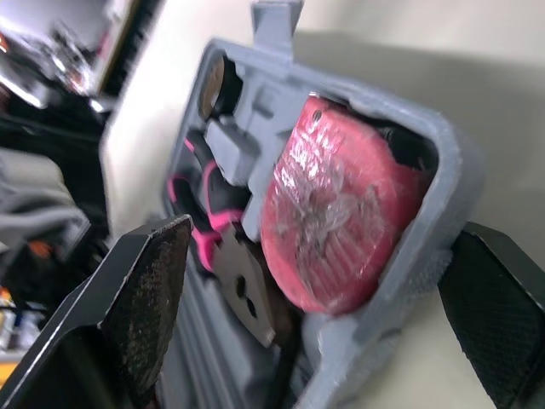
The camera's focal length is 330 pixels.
> Which one is more distant from the lens: point (209, 290) or point (498, 310)?
Point (209, 290) is deeper.
> Checking: how far is point (412, 298) from my camera right now?
Depth: 83 mm.
> Please determine how far apart point (498, 310) and point (277, 218) are.
Around 68 mm.
> is point (277, 218) behind point (355, 220) depth-wise
Yes or no?
yes
> Of the two, point (473, 339) and point (278, 262), which one is farther back?
The more distant is point (278, 262).
